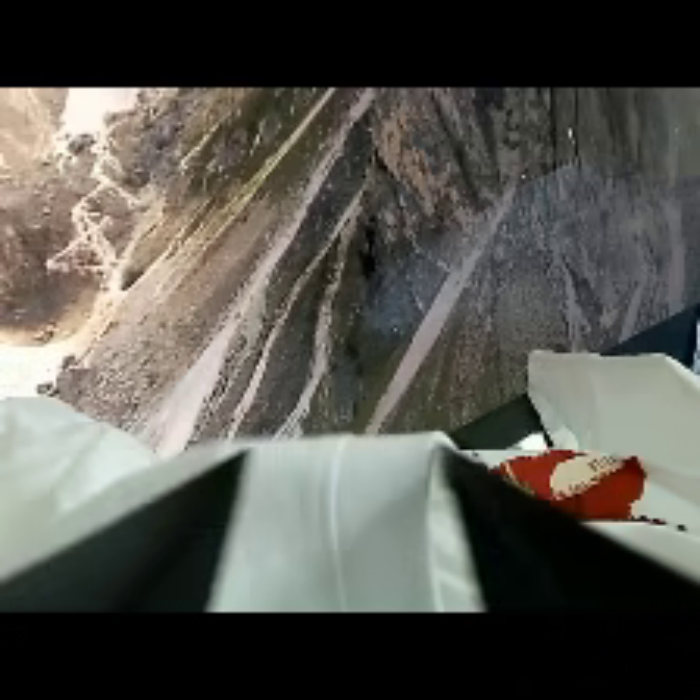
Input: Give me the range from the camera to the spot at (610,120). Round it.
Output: 58 cm
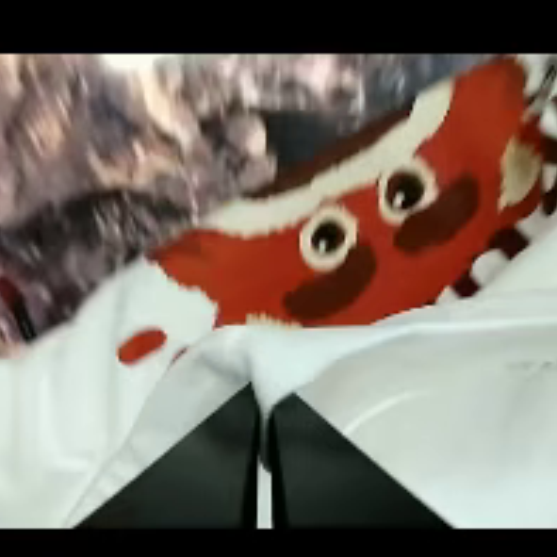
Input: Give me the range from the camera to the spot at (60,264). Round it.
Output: 31 cm
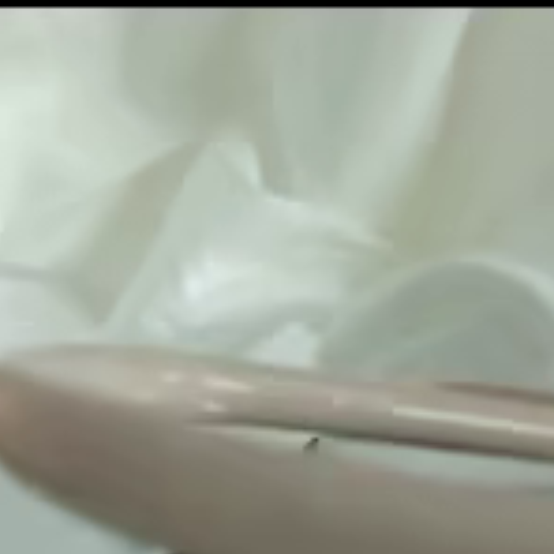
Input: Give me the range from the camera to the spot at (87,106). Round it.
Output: 23 cm
